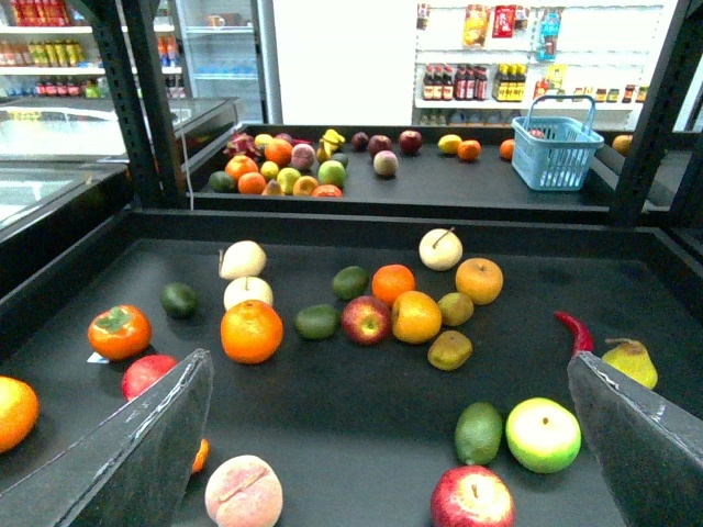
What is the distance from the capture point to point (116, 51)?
852 millimetres

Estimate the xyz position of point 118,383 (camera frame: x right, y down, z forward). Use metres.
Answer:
(-0.348, 0.172, 0.648)

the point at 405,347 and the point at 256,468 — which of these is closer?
the point at 256,468

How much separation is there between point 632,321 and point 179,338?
2.573ft

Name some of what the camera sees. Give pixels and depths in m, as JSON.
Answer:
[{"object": "shelf", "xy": [363, 407], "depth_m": 0.609}]

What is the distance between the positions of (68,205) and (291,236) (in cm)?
45.1

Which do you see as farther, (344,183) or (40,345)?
(344,183)

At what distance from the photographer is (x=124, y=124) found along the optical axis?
0.919 meters

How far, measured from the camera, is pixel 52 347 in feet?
2.349

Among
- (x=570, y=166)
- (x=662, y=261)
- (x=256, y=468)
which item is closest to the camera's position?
(x=256, y=468)

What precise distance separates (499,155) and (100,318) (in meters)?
1.424

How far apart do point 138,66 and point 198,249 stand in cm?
40.0

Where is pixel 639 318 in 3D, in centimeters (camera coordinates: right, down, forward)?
(51.2, 8.9, 77.0)

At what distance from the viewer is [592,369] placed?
92mm

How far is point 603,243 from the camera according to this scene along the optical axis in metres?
0.937

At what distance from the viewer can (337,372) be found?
0.662m

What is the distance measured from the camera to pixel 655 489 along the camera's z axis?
7.6 cm

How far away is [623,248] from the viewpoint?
935 millimetres
